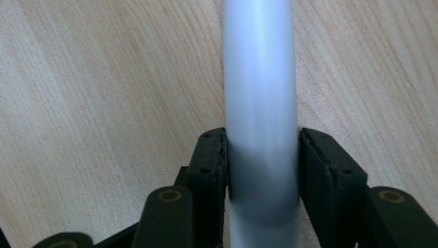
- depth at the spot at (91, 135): 117 millimeters
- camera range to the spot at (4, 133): 121 millimeters
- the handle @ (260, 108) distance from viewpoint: 80 millimeters
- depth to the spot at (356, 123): 105 millimeters
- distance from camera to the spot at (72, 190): 119 millimeters
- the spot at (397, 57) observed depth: 102 millimeters
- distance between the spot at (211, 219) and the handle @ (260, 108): 34 millimeters
